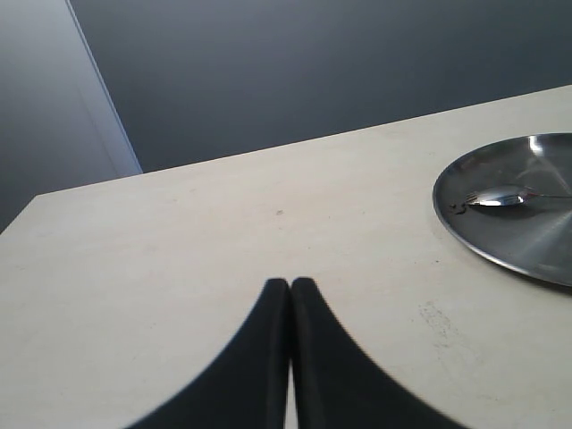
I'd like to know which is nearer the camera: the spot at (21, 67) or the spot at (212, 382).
The spot at (212, 382).
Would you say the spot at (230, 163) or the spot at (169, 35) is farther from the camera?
The spot at (169, 35).
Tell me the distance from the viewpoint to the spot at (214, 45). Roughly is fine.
About 98 centimeters.
